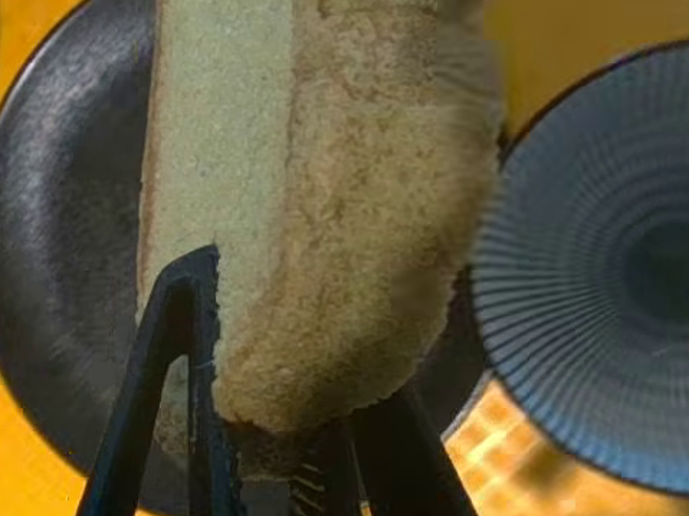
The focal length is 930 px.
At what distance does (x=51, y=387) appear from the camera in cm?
31.6

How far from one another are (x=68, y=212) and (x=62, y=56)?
0.173 feet

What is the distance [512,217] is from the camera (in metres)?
0.233

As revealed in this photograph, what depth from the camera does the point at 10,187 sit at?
0.318 metres

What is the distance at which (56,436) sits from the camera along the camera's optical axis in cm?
31.3

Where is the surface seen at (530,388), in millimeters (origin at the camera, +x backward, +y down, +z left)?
(-226, 31, -41)

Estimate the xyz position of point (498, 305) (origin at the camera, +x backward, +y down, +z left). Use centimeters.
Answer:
(-23.0, 1.2, -3.5)

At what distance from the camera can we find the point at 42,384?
31.6 cm

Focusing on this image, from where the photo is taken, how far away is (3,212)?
31.9 cm

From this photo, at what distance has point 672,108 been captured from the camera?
0.734 feet

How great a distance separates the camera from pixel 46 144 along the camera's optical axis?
1.039 ft

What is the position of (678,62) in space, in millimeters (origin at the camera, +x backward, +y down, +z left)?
(-212, -40, -67)

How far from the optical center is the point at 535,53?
0.289 meters
